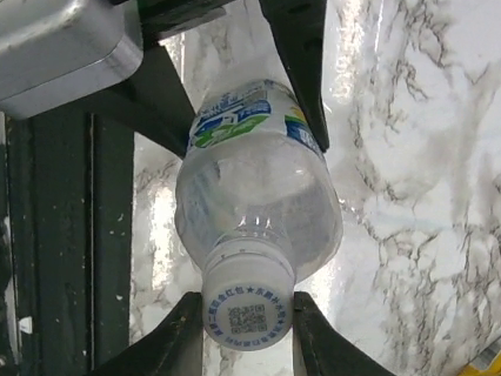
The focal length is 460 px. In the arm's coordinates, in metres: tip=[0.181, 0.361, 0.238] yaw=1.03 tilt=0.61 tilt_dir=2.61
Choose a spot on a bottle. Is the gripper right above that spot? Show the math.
Bottle: at (256, 217)
Where the gripper would land: (250, 301)
Error right in the image ~ 0.003 m
Error up in the image ~ 0.023 m
Image right, in the arm's axes = (cos(yaw), sin(yaw)) = (cos(1.03), sin(1.03)) = (0.515, 0.857)
Image up, in the arm's axes = (-sin(yaw), cos(yaw)) = (-0.857, 0.515)
Move = error right * image right + error up * image up = 0.003 * (0.515, 0.857) + 0.023 * (-0.857, 0.515) = (-0.018, 0.014) m
New position = tip + move = (0.181, 0.361) + (-0.018, 0.014) = (0.163, 0.375) m
Length of the move = sqrt((-0.018)**2 + 0.014**2) = 0.023 m
Lined up (within 0.02 m)? 0.023 >= 0.02, so no
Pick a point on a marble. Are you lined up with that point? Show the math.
Marble: at (483, 159)
Where the gripper would land: (250, 301)
Error right in the image ~ 0.172 m
Error up in the image ~ 0.025 m
Image right, in the arm's axes = (cos(yaw), sin(yaw)) = (cos(1.03), sin(1.03)) = (0.515, 0.857)
Image up, in the arm's axes = (-sin(yaw), cos(yaw)) = (-0.857, 0.515)
Move = error right * image right + error up * image up = 0.172 * (0.515, 0.857) + 0.025 * (-0.857, 0.515) = (0.067, 0.160) m
New position = tip + move = (0.181, 0.361) + (0.067, 0.160) = (0.248, 0.521) m
Length of the move = sqrt(0.067**2 + 0.160**2) = 0.173 m
Lined up (within 0.02 m)? 0.173 >= 0.02, so no
